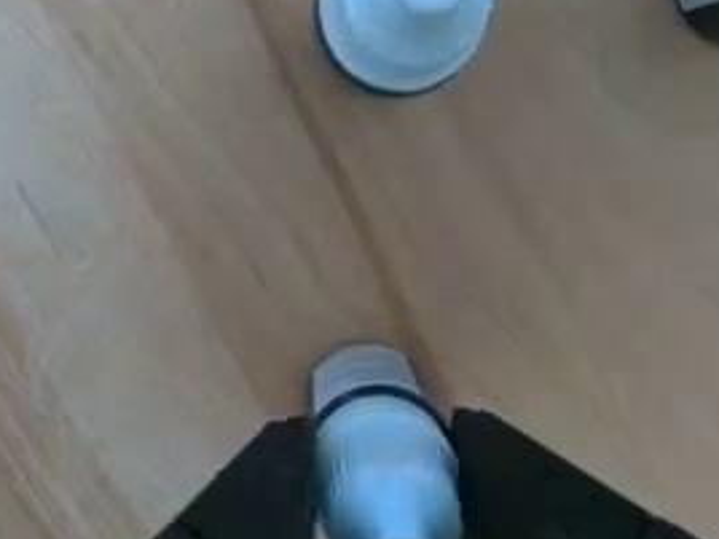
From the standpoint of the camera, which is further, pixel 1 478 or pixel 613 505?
pixel 1 478

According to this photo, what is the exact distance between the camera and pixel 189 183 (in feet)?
0.399

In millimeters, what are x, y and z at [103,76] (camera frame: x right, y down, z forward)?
(-35, -27, 118)

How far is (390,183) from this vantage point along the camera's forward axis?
0.124 meters

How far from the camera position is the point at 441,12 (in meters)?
0.081

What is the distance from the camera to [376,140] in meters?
0.122

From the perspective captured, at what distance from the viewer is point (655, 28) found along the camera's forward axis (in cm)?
12.2

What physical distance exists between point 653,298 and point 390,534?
0.205ft

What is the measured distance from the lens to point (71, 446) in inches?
5.03

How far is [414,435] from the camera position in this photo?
0.318 ft

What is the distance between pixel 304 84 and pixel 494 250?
0.118 feet

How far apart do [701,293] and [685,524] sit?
3.6 centimetres

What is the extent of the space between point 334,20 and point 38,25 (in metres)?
0.050

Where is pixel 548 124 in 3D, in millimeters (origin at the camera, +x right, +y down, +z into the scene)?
(26, -20, 124)

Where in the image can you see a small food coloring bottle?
[379,497]

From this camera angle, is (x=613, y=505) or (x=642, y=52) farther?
(x=642, y=52)

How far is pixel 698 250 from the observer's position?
129 mm
